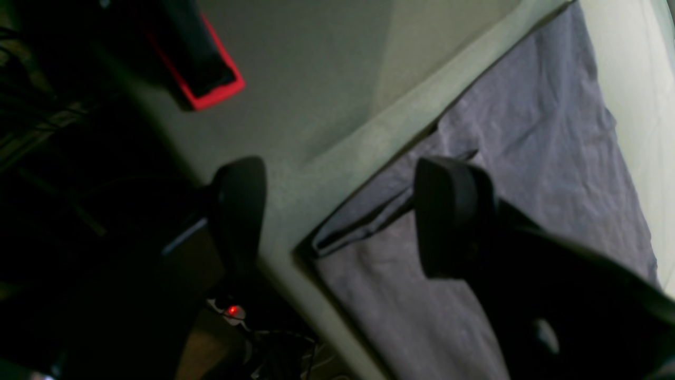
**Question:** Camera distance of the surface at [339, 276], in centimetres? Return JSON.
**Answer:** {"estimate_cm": 18}

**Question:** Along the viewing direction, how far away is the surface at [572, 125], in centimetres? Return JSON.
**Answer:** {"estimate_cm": 28}

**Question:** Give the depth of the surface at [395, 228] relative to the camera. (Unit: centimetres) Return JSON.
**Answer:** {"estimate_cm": 20}

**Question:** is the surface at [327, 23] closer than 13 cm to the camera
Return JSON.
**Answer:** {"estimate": false}

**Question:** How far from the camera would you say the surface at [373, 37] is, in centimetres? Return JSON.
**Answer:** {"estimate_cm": 19}

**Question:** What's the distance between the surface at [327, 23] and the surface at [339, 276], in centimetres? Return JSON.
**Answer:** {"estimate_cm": 15}

